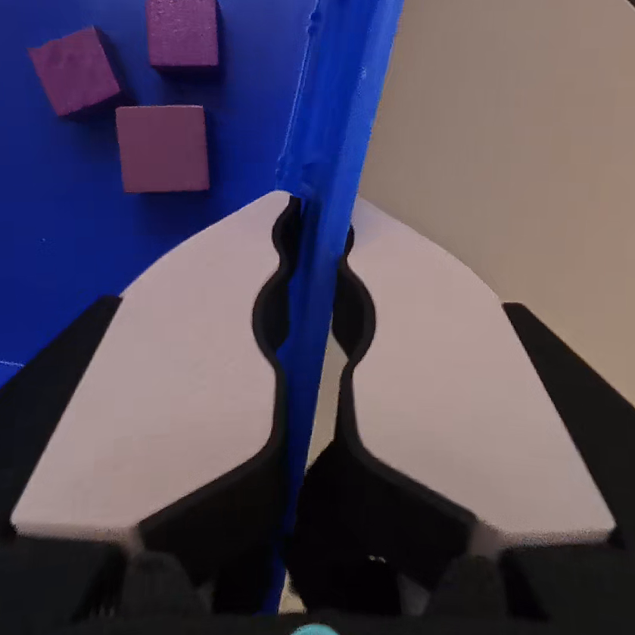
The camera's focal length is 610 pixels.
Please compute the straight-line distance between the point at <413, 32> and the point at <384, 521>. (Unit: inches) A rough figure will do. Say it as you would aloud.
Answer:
seven inches
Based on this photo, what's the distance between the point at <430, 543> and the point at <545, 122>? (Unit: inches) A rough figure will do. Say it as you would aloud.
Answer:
seven inches
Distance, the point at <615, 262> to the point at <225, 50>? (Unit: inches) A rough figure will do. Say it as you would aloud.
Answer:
six inches
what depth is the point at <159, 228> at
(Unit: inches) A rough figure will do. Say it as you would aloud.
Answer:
eight inches
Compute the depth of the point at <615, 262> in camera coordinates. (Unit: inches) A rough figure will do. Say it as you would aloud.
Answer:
nine inches
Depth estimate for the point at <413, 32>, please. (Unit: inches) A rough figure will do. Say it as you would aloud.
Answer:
eight inches
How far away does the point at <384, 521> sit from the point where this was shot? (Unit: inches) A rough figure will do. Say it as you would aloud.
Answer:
three inches
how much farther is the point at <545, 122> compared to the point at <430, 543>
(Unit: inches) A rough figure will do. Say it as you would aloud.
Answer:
five inches
